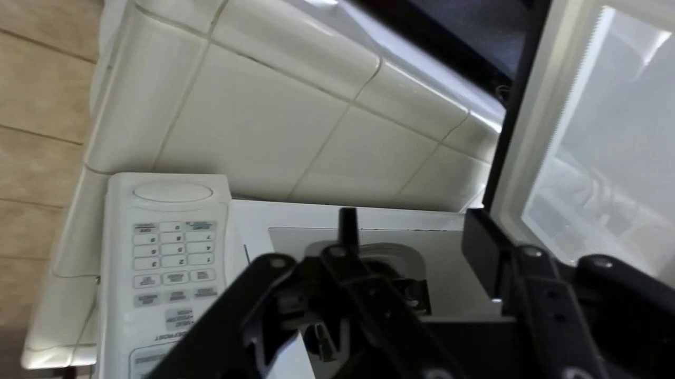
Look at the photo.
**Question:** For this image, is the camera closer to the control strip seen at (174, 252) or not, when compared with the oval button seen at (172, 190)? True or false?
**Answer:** True.

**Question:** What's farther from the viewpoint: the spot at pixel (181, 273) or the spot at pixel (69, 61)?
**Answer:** The spot at pixel (69, 61).

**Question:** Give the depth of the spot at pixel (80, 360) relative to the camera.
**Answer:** 54 centimetres.

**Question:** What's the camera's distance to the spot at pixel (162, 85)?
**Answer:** 32 centimetres.

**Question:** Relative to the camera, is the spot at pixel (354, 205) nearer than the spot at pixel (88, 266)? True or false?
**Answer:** False.

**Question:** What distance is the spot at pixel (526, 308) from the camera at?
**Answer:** 9 centimetres.

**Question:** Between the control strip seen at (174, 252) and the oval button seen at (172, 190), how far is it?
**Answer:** 7 centimetres.

